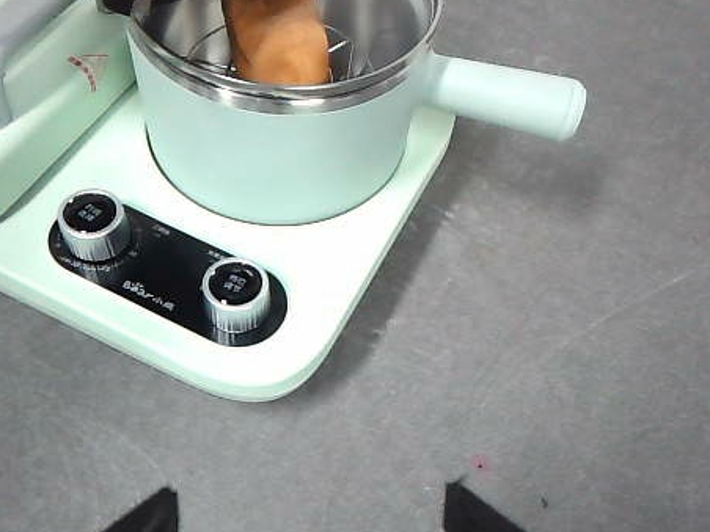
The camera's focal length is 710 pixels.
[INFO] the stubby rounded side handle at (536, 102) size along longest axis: 8 centimeters.
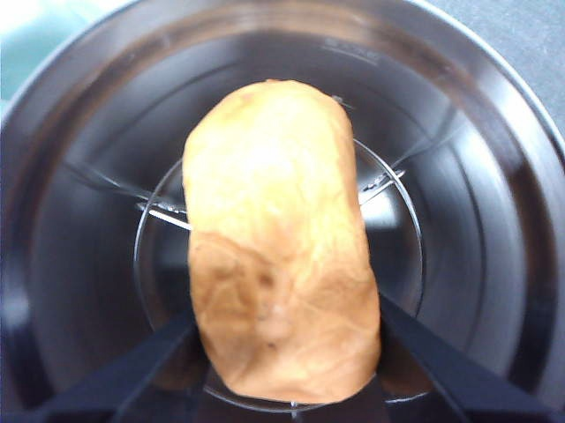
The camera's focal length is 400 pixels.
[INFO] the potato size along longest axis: 9 centimeters.
